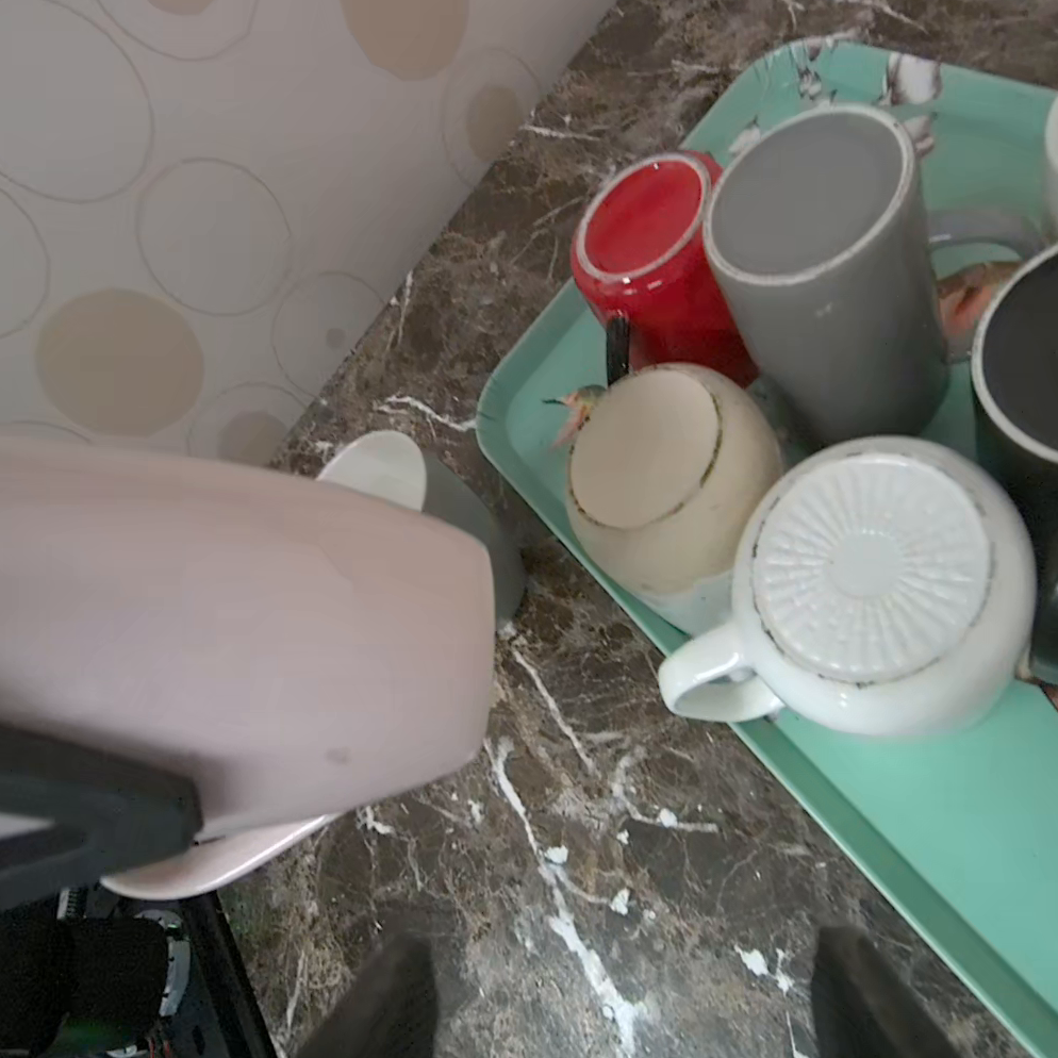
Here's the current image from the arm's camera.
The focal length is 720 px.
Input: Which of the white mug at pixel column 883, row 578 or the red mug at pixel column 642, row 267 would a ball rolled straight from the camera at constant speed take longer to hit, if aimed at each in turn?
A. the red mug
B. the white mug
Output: A.
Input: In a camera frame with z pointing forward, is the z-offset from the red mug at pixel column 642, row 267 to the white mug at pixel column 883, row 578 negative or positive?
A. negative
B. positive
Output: A.
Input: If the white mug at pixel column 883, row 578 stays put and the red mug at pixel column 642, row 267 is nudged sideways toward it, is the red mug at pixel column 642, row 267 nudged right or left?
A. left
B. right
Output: B.
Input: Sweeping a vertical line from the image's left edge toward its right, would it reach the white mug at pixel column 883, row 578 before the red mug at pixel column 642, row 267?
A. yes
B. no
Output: B.
